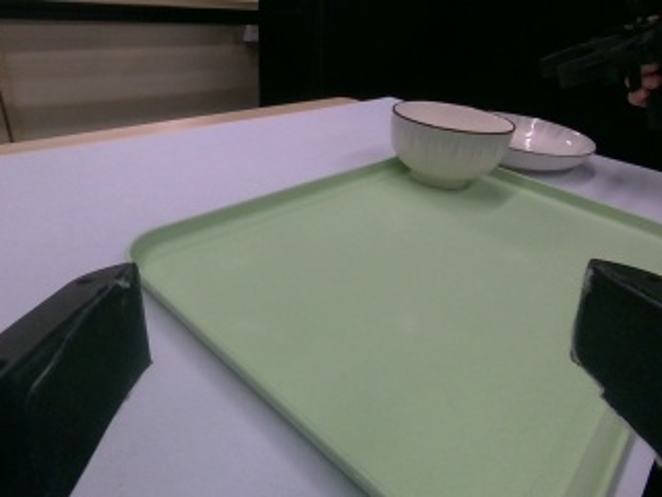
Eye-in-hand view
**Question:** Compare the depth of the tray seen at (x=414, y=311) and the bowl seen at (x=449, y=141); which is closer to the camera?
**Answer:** The tray.

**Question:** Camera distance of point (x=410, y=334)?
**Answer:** 24.8 cm.

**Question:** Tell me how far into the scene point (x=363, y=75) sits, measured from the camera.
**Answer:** 114.8 cm.

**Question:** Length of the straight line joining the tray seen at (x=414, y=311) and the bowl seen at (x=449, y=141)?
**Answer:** 18.6 cm.

